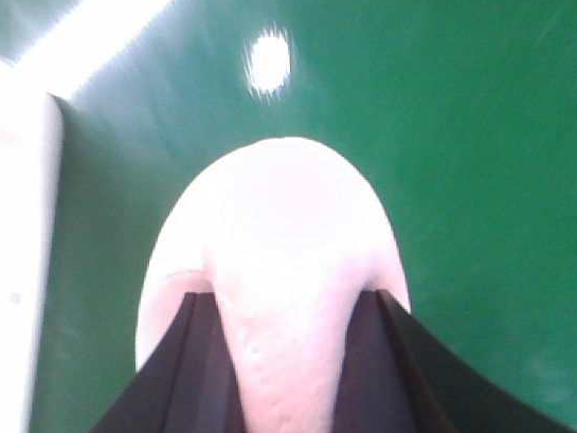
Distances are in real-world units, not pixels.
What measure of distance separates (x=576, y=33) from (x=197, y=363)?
0.248 meters

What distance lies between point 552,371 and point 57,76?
27.8 cm

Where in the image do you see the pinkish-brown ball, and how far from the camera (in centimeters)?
[275, 209], 10.5 centimeters

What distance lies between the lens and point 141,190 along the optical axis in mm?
262

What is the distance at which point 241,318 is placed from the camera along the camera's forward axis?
0.097m

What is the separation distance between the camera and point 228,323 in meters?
0.099

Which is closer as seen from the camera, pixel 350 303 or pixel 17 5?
pixel 350 303

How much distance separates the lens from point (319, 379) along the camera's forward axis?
95 mm

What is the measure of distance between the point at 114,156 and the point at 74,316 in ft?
0.266

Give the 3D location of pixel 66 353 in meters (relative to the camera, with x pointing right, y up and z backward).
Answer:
(-0.108, -0.066, -0.259)

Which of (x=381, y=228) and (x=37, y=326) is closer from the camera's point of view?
(x=381, y=228)

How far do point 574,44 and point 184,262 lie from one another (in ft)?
0.752

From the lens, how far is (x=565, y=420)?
0.793 ft

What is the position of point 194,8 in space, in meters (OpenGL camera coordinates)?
(-0.049, 0.107, -0.266)

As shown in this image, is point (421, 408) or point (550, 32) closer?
point (421, 408)

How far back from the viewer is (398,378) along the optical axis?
0.088 m

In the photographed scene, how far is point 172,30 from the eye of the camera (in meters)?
0.267

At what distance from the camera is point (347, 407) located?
0.086 metres
